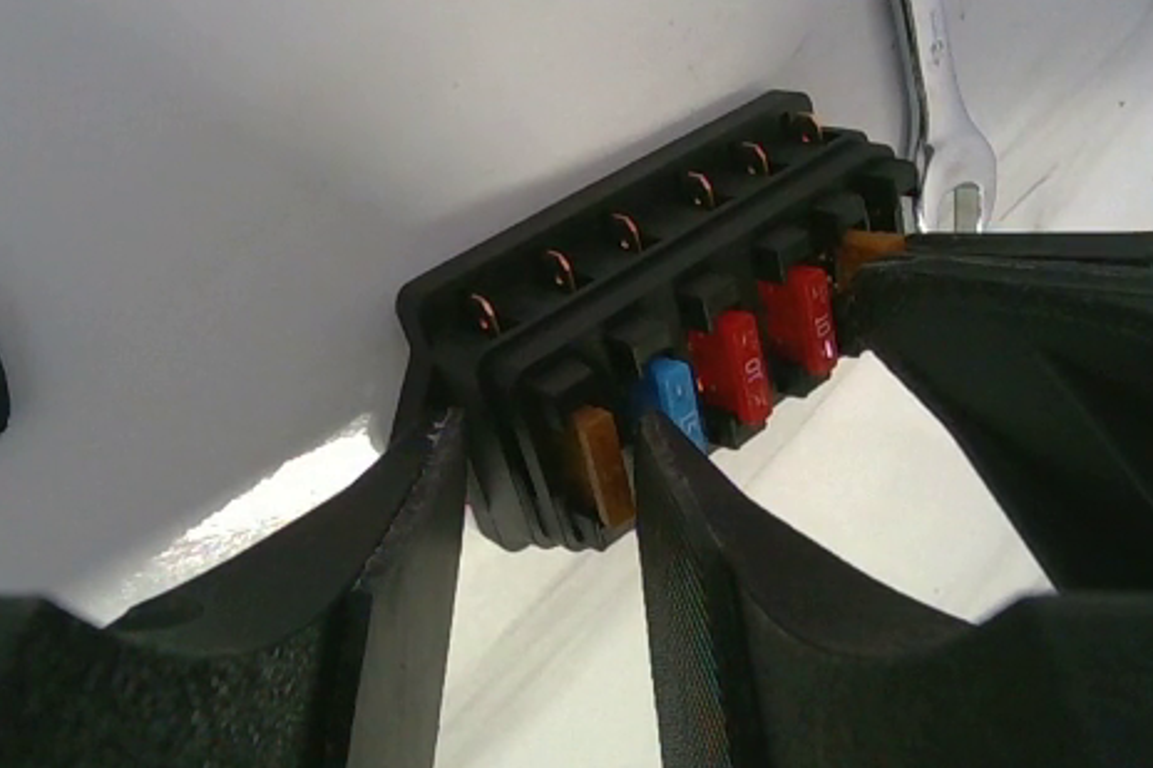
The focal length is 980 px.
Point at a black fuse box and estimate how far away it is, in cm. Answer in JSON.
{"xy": [535, 331], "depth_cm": 15.1}
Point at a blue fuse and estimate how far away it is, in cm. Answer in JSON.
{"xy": [667, 376], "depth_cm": 14.9}
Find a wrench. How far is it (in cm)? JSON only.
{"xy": [955, 157], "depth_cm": 23.6}
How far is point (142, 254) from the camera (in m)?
0.13
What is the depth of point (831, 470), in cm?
24.1
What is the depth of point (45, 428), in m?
0.13
